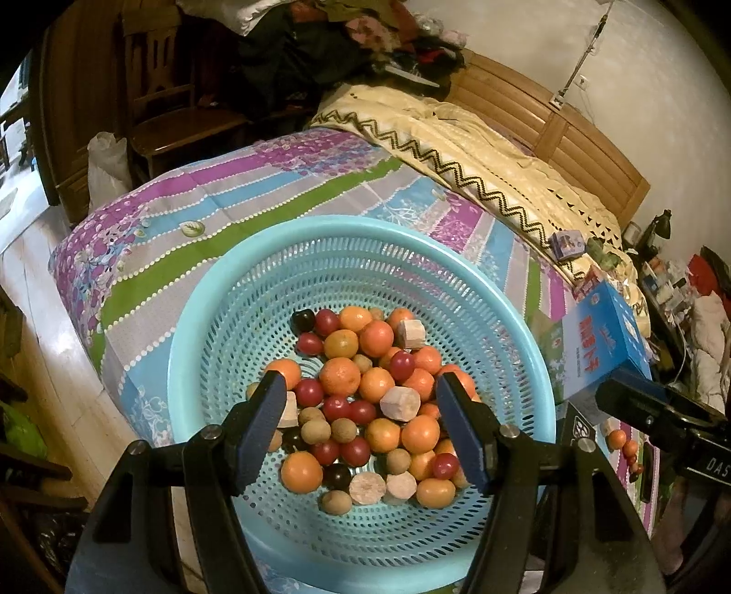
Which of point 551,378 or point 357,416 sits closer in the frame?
point 357,416

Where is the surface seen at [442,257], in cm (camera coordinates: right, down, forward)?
(9.1, -5.6, 31.8)

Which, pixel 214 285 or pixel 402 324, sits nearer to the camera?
pixel 214 285

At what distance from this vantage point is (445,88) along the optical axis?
124.7 cm

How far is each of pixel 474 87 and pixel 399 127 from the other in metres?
1.06

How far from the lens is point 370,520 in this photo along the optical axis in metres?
0.20

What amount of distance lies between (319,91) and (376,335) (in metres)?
1.18

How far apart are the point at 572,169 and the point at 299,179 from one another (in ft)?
5.29

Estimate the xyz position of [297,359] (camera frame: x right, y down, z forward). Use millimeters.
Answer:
(-72, 58, 291)

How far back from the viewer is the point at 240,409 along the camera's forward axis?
8.4cm

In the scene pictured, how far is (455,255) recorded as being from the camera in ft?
1.04

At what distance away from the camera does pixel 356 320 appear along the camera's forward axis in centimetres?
31.2

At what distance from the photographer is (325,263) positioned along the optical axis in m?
0.30

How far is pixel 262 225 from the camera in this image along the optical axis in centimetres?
38.8

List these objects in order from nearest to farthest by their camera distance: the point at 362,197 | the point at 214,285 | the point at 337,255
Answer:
the point at 214,285, the point at 337,255, the point at 362,197

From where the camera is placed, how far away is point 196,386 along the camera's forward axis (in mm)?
151

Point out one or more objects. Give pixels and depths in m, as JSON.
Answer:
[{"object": "turquoise perforated basket", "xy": [366, 224], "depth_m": 0.297}, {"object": "blue carton", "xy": [603, 338], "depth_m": 0.245}]

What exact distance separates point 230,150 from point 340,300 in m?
0.90
